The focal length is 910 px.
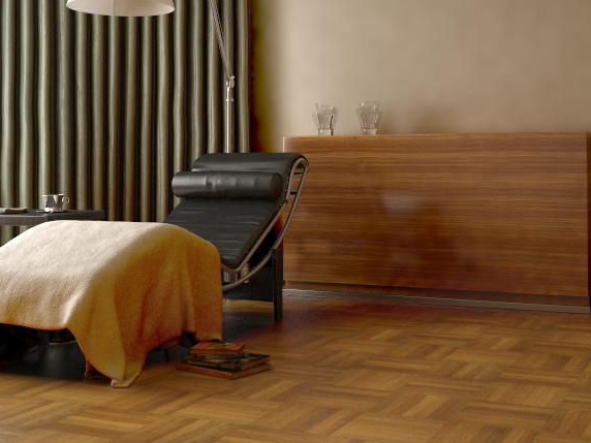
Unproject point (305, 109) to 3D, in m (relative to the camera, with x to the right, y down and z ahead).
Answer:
(0.06, -0.68, 5.56)

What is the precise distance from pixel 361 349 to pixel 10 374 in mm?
1312

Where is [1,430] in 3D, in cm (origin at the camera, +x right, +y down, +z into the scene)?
(-82, 58, 265)

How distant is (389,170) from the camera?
4873mm

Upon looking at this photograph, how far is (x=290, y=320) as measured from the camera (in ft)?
14.4

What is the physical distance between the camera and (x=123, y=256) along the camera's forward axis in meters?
3.31

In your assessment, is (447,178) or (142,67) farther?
(142,67)

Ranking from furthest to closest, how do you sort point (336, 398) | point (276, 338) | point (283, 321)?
point (283, 321) → point (276, 338) → point (336, 398)

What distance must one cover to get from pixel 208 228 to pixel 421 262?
3.90ft

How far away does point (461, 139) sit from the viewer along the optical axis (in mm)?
4688

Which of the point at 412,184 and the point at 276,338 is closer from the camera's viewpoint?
the point at 276,338

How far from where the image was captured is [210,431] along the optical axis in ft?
8.55

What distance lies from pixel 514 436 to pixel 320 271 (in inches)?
104

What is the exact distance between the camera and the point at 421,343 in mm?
3799

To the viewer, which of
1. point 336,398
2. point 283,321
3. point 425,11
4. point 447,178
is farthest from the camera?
point 425,11

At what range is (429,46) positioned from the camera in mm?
5186

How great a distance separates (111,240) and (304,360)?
85 centimetres

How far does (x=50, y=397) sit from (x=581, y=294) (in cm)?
263

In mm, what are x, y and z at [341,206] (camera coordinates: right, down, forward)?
(253, -87, 5009)

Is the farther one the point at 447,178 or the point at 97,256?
the point at 447,178

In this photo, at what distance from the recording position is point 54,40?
16.9ft

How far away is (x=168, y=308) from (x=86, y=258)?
39cm

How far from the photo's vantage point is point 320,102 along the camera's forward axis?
5.51 metres
